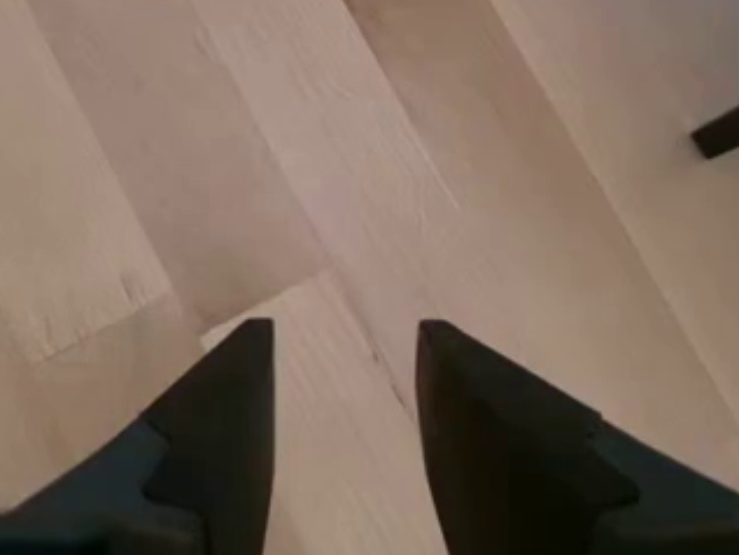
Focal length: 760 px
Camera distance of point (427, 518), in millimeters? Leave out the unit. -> 236
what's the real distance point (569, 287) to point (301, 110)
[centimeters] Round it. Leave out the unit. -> 10
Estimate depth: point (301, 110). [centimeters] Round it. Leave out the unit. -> 24
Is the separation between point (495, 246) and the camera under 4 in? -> No
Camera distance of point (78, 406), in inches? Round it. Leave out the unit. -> 8
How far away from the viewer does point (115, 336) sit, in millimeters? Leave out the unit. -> 220
